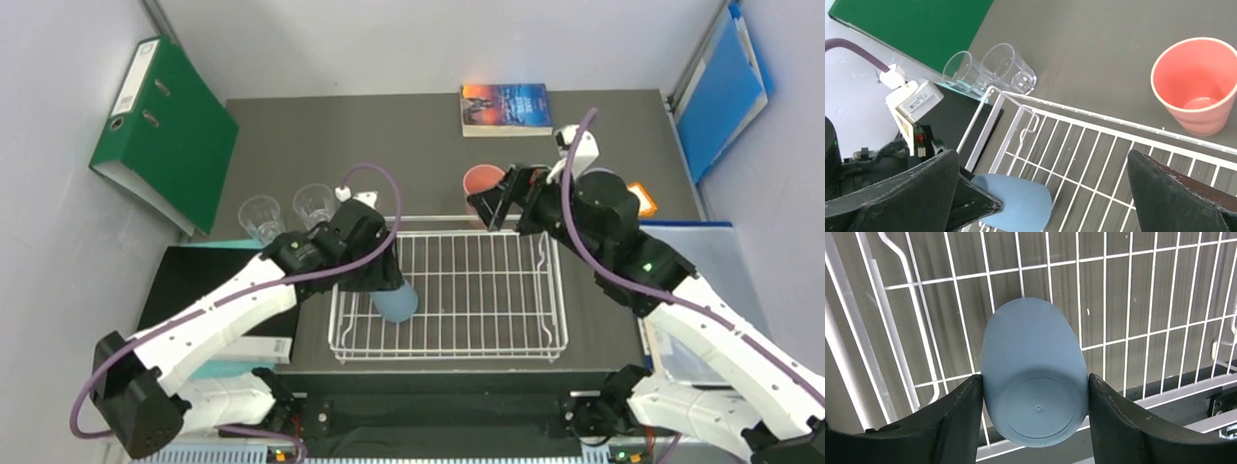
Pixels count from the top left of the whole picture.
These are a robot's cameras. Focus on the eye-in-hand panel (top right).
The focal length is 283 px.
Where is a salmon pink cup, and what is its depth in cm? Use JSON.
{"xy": [1196, 83], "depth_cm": 37.5}
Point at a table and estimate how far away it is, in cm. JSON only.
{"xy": [1108, 7], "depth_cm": 55.3}
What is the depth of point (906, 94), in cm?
26.4
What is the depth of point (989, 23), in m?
0.745
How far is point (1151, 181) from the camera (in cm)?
11.6
